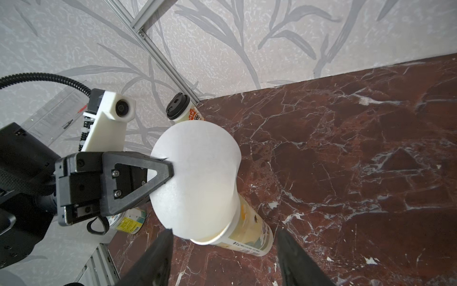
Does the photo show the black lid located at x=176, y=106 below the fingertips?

no

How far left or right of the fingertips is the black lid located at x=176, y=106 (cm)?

left 13.7 cm

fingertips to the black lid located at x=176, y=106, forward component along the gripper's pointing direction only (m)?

0.395 m

